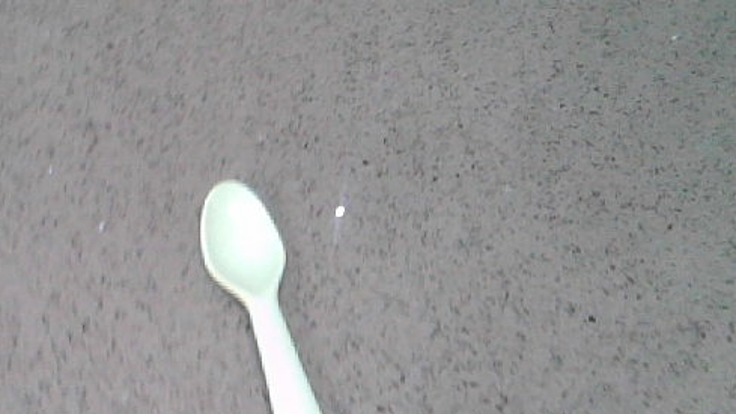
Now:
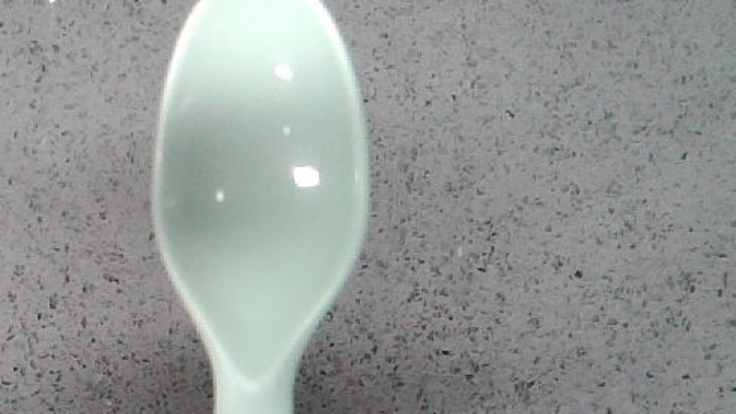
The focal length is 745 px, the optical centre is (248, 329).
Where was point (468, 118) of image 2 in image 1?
[471, 200]
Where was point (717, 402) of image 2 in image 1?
out of view
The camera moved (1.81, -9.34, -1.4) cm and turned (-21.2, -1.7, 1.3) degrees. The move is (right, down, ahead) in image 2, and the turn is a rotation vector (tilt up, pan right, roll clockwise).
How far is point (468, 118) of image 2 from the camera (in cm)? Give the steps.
Same point in image 1: (471, 200)
Lens distortion: small
With the camera's turn undone = (471, 200) rotated by (21.2, 1.7, -1.3) degrees = (525, -129)
Parallax in y = -129 − 118 = -247 px
Pixels from centre = -129 − 329 = -458 px
Depth = (focal length × move down − pixels from centre × move ahead) / parallax = (745 × (-9.34) − (-458) × (-1.4)) / (-247) = (-6958.3 − 641.2) / (-247) = -7599.5 / (-247) = 30.8 cm
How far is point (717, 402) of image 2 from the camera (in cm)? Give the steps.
Same point in image 1: out of view, so can't triangulate
Depth ≈ 29.0 cm
